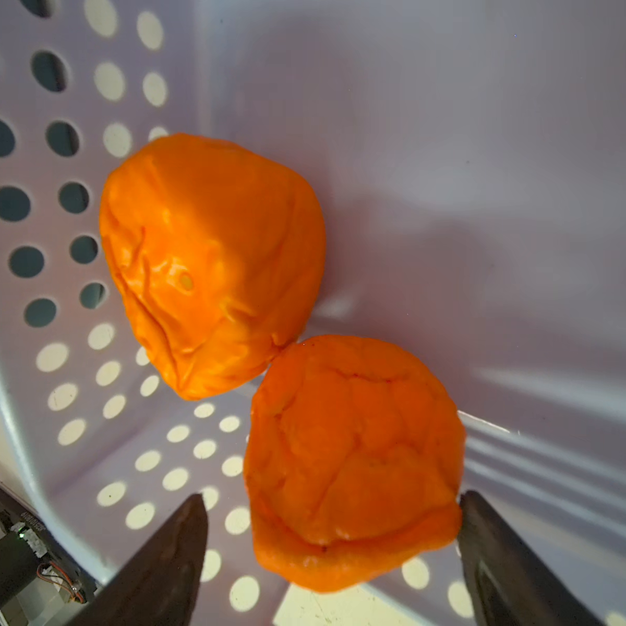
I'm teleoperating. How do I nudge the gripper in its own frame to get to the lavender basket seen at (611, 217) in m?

0.070 m to the right / 0.068 m up / 0.029 m forward

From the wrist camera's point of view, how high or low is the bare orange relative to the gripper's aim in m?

0.018 m up

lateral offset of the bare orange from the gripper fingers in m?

0.003 m to the right

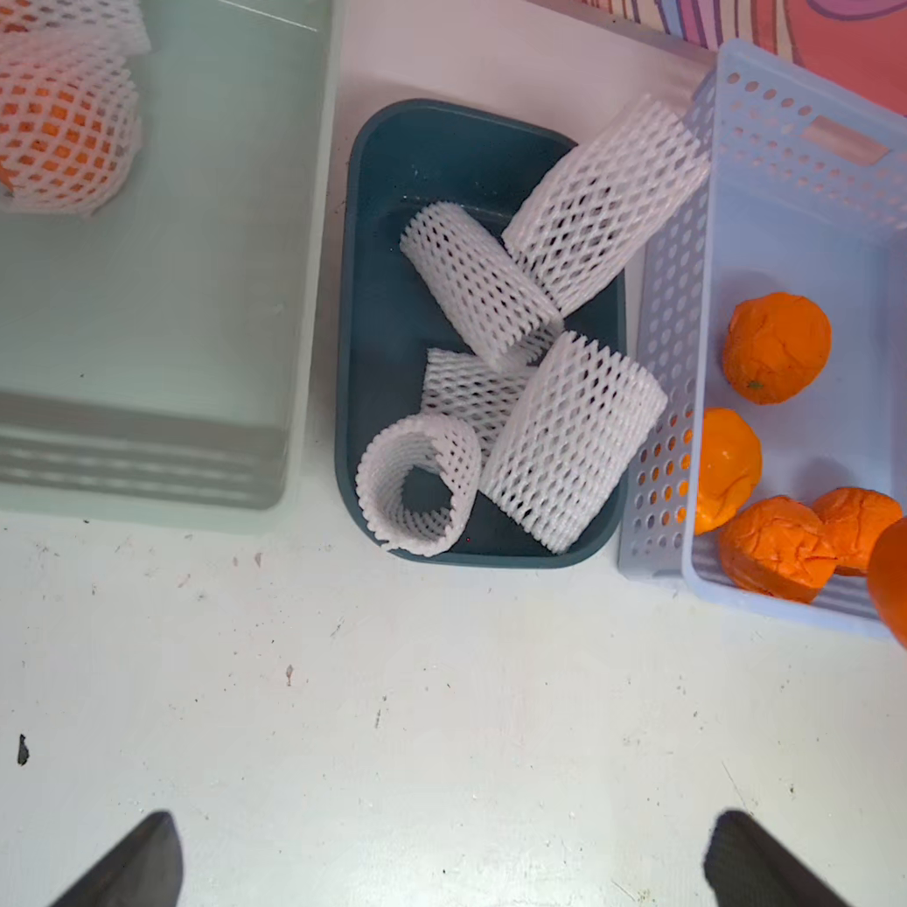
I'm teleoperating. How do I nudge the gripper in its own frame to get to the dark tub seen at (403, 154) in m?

0.024 m to the left / 0.110 m up / 0.339 m forward

